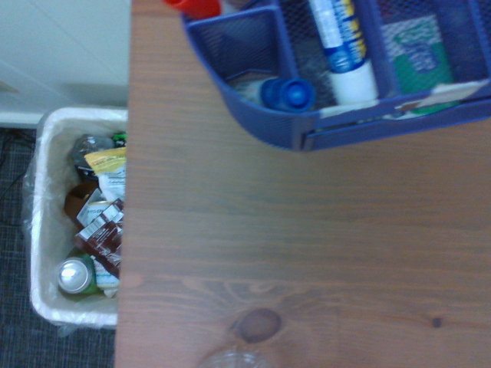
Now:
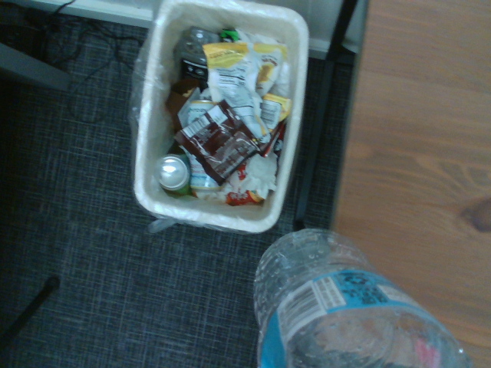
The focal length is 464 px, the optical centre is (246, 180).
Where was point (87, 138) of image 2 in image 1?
[17, 241]
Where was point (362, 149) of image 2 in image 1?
[134, 278]
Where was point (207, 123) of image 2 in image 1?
[103, 223]
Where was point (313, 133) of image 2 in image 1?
hidden
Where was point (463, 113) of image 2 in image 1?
[218, 235]
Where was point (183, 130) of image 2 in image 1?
[80, 233]
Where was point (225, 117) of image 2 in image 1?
[121, 215]
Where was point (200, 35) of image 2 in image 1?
[93, 141]
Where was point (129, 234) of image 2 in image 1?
hidden
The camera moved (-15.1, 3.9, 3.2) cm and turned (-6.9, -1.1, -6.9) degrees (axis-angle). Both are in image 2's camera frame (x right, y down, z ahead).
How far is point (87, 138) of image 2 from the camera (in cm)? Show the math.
In image 1: (17, 241)
Lens distortion: small
Corrected for the turn = (17, 241) rotated by (6.9, 1.1, 6.9) degrees = (27, 158)
Parallax in x = 27 − 87 = -60 px
Pixels from centre = 27 − 246 = -219 px
Depth = (focal length × move right − pixels from centre × move ahead) ÷ parallax = (464 × (-15.1) − (-219) × 3.2) ÷ (-60) = (-7006.4 − (-700.8)) ÷ (-60) = -6305.6 ÷ (-60) = 105.1 cm
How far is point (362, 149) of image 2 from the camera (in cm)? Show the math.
In image 1: (134, 278)
Lens distortion: small
Corrected for the turn = (134, 278) rotated by (6.9, 1.1, 6.9) degrees = (138, 207)
Parallax in x = 138 − 362 = -224 px
Pixels from centre = 138 − 246 = -108 px
Depth = (focal length × move right − pixels from centre × move ahead) ÷ parallax = (464 × (-15.1) − (-108) × 3.2) ÷ (-224) = (-7006.4 − (-345.6)) ÷ (-224) = -6660.8 ÷ (-224) = 29.7 cm
